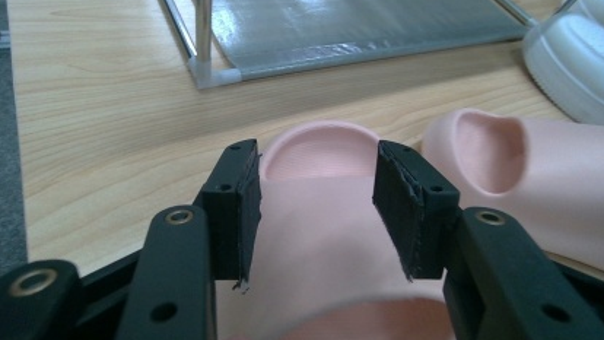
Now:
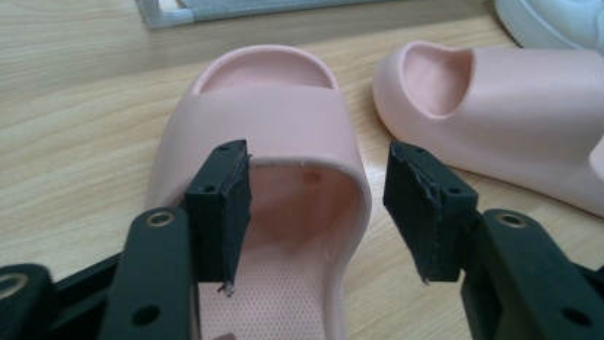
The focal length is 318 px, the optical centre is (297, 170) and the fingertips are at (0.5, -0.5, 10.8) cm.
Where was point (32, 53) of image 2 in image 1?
[88, 119]
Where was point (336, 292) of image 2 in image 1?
out of view
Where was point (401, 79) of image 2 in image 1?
[454, 150]
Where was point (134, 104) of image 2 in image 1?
[190, 174]
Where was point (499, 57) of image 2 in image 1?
[551, 132]
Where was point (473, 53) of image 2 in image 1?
[522, 124]
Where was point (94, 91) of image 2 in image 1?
[149, 160]
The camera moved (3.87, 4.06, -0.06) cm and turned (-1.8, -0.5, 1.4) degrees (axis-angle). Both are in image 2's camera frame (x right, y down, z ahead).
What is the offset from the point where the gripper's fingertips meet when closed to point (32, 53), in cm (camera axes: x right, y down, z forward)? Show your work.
Match in image 1: (88, 119)
Lens distortion: small
With the camera's turn undone = (88, 119) rotated by (1.8, 0.5, -1.4) degrees = (90, 114)
Disparity in y = 114 − 53 = 61 px
Pixels from centre = 114 − 170 = -56 px
Depth = (focal length × move down − pixels from centre × move ahead) ÷ disparity = (318 × 4.06 − (-56) × (-0.06)) ÷ 61 = (1291.08 − 3.36) ÷ 61 = 1287.72 ÷ 61 = 21.1 cm
Right of the camera ≈ -17.8 cm
Down from the camera ≈ -7.9 cm
Offset = (right, down, depth) − fingertips = (-17.8, -7.9, 21.1) − (0.5, -0.5, 10.8) = (-18.3, -7.4, 10.3) cm
Would the fingertips close on that exact spot? no
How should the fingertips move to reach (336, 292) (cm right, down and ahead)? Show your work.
Match in image 1: out of view, so can't triangulate
Depth by eye ≈ 16.4 cm
Right of the camera = (x − centre x) × depth ÷ focal length = (336 − 297) × 16.4 ÷ 318 = 2.0 cm
Down from the camera = (y − centre y) × depth ÷ focal length = (292 − 170) × 16.4 ÷ 318 = 6.3 cm
Offset = (right, down, depth) − fingertips = (2.0, 6.3, 16.4) − (0.5, -0.5, 10.8) = (1.5, 6.8, 5.6) cm
Would the fingertips close on that exact spot? no
